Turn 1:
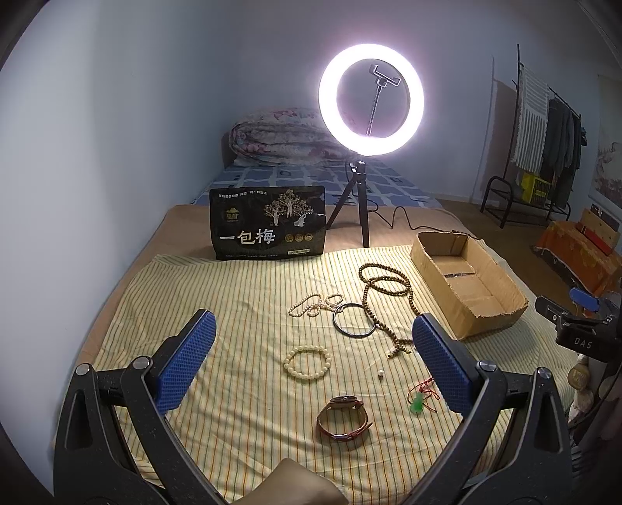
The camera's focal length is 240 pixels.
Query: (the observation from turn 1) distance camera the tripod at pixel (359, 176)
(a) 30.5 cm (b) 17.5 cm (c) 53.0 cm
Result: c
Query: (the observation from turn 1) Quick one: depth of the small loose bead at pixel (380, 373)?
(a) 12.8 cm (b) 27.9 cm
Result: b
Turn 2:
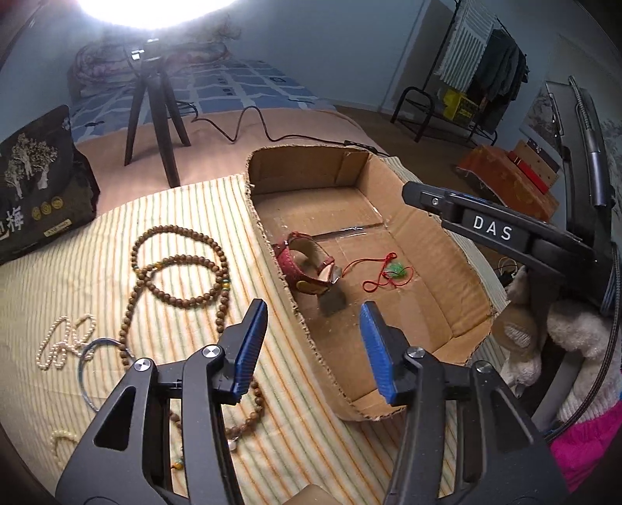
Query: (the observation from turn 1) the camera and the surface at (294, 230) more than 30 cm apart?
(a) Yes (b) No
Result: a
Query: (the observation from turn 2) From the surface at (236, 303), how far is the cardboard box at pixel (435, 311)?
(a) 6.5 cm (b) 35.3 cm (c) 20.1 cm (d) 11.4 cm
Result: c
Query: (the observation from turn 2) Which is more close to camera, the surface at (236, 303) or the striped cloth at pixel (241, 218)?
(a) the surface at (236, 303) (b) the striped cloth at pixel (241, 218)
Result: a
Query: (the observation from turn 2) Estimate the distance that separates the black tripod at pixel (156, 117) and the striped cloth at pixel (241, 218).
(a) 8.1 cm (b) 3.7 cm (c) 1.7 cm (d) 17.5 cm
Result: d
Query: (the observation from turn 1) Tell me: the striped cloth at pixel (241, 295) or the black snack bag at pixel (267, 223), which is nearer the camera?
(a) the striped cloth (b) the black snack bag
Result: a
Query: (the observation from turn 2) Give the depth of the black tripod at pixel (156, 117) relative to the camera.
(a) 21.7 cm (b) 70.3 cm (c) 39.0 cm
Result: a
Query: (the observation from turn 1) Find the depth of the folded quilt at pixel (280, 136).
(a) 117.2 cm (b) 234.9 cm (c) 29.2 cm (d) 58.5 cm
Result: a
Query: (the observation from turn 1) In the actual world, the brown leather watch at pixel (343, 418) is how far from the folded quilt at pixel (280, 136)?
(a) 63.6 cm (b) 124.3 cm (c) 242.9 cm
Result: b
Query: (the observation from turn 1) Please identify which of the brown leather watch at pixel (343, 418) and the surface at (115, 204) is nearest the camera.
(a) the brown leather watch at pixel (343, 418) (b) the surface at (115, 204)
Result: a
